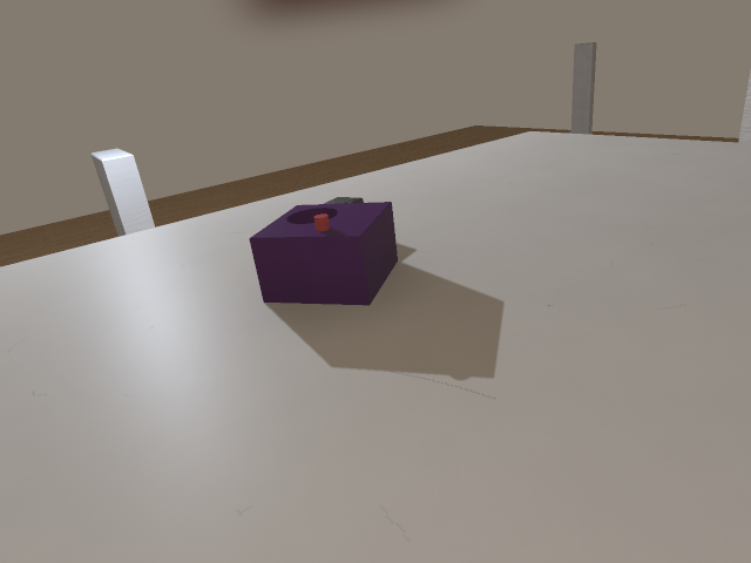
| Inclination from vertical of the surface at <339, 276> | 0° |
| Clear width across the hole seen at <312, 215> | 3cm |
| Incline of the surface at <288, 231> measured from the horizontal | 1° |
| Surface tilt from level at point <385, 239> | 90° |
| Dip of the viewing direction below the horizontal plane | 24° |
